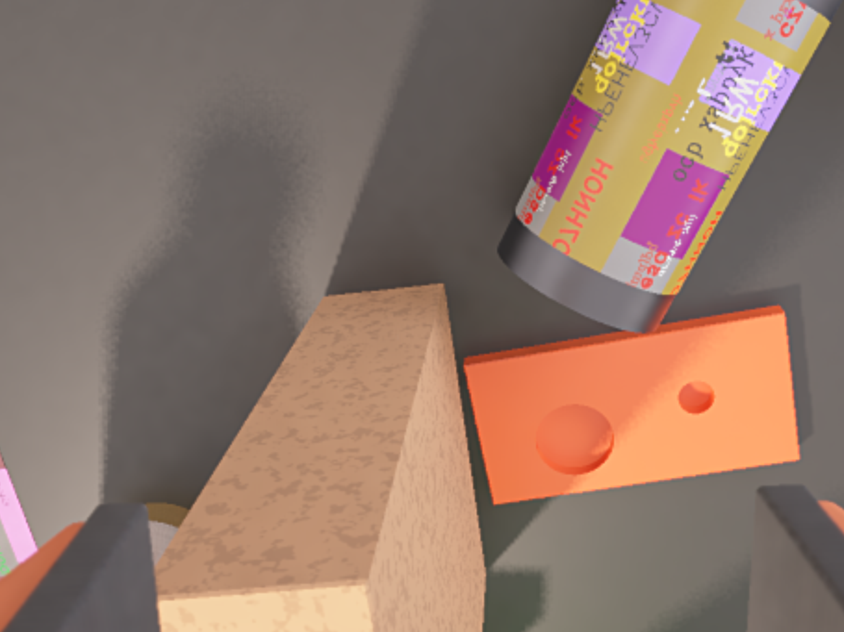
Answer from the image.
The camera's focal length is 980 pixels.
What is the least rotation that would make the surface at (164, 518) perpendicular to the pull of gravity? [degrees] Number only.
89
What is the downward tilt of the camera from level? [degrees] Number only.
70
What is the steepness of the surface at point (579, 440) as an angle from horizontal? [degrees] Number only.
0
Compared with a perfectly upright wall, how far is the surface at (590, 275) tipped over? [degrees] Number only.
83
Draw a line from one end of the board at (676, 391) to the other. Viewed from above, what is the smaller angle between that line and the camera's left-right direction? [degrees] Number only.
12
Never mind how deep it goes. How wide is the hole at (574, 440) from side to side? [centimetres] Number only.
3
